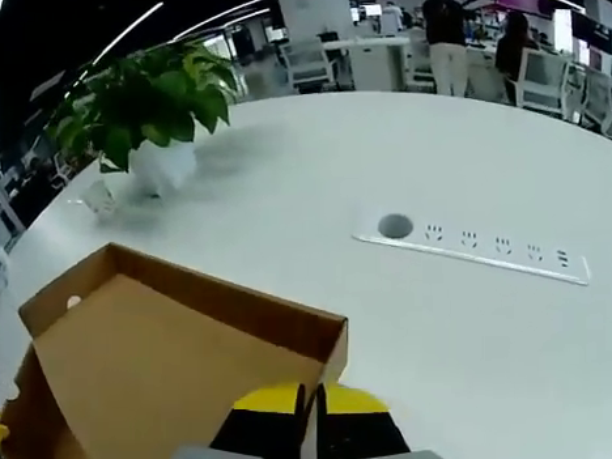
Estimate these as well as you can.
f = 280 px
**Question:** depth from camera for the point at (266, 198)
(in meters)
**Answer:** 0.414 meters

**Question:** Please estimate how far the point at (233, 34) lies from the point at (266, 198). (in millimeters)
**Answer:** 5684 millimeters

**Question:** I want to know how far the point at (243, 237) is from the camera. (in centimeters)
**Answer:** 35.6 centimeters

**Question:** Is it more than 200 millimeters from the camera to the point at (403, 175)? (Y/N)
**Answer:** Y

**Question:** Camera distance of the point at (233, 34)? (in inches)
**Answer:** 171.7 inches

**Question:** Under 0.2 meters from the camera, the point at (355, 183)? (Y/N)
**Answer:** N

